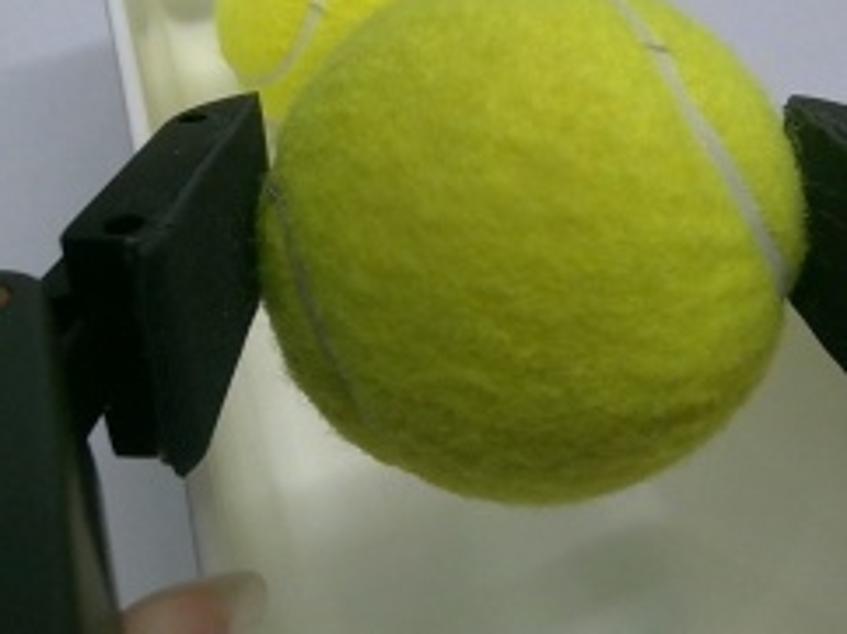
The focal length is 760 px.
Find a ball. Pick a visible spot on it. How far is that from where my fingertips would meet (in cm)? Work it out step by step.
Where the fingertips would meet: pixel (506, 181), depth ≈ 10.8 cm
Ball: pixel (526, 229), depth ≈ 7.9 cm
Ahead = object depth - fingertip depth = 7.9 - 10.8 = -2.9 cm
Right of the fingertips ≈ 0.1 cm
Down from the fingertips ≈ 0.6 cm
Straight-line distance = √(ahead² + right² + down²) = √((-2.9)² + 0.1² + 0.6²) = 3.0 cm
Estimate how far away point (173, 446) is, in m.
0.081
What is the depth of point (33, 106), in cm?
25.0
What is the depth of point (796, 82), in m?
0.280
